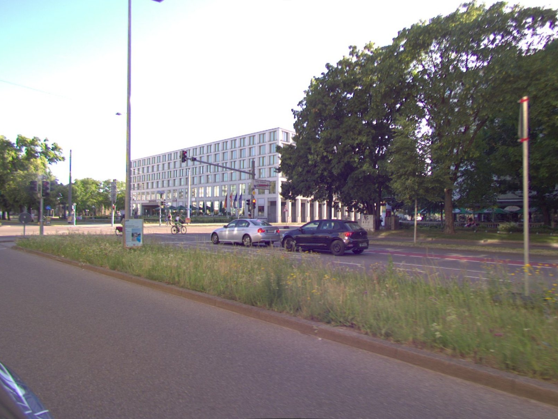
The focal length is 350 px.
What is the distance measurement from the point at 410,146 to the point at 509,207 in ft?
133

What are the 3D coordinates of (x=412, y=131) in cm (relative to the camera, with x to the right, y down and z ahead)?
(781, -441, 2000)

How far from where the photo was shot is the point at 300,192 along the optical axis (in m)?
32.7

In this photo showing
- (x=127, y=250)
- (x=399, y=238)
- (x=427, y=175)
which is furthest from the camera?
(x=399, y=238)

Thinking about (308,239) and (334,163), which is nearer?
(308,239)

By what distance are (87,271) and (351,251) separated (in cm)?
1008

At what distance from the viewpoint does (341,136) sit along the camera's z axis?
24.5m

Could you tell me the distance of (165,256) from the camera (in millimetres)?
9786

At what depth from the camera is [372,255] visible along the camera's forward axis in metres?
13.6

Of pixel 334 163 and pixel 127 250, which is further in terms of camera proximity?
pixel 334 163

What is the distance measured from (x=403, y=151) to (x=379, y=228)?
37.3 feet

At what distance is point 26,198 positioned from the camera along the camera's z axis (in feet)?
201

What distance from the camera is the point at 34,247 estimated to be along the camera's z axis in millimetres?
13819

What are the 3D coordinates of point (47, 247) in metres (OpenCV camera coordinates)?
(-8.30, 1.32, 12.77)

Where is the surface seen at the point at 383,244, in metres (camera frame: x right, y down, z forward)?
(6.21, 2.01, 20.47)

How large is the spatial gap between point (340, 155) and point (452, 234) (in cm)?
990

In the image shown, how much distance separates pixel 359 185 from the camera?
2713 cm

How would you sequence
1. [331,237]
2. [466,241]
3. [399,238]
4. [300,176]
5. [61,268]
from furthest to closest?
[300,176]
[399,238]
[466,241]
[331,237]
[61,268]

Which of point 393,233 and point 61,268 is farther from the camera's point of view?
point 393,233

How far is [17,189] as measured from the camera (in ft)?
200

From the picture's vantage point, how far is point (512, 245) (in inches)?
756

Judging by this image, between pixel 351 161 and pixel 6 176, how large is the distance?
72.0 m

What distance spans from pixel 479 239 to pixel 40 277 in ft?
75.6
